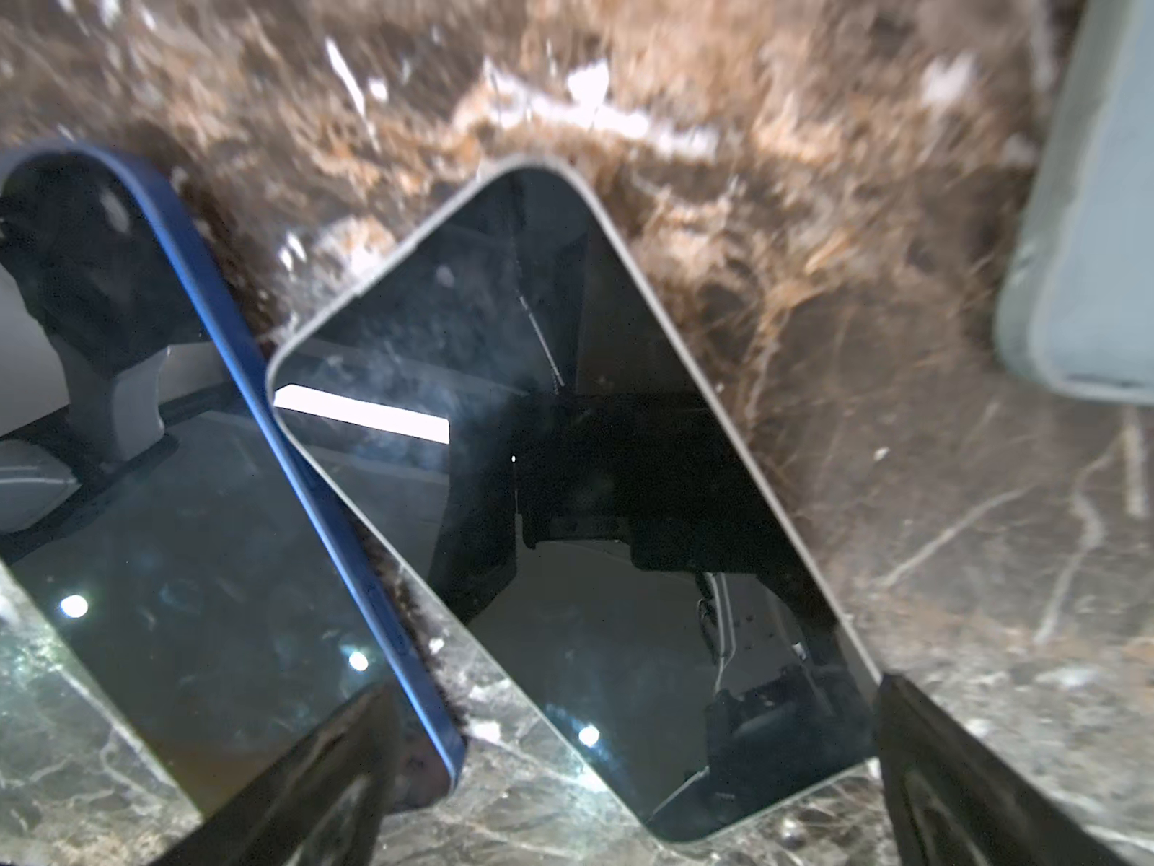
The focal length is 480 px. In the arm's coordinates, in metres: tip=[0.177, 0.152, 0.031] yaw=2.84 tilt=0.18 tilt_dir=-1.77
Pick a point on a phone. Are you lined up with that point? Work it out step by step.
Phone: at (495, 398)
Spot straight below the gripper: (632, 648)
Error right in the image ≈ -0.025 m
Error up in the image ≈ 0.054 m
Image right, in the arm's axes = (cos(yaw), sin(yaw)) = (cos(2.84), sin(2.84)) = (-0.955, 0.297)
Image up, in the arm's axes = (-sin(yaw), cos(yaw)) = (-0.297, -0.955)
Move = error right × image right + error up × image up = -0.025 × (-0.955, 0.297) + 0.054 × (-0.297, -0.955) = (0.008, -0.059) m
New position = tip + move = (0.177, 0.152) + (0.008, -0.059) = (0.185, 0.093) m
Length of the move = √(0.008² + (-0.059)²) = 0.060 m
Lined up (within 0.02 m)? 0.060 ≥ 0.02, so no
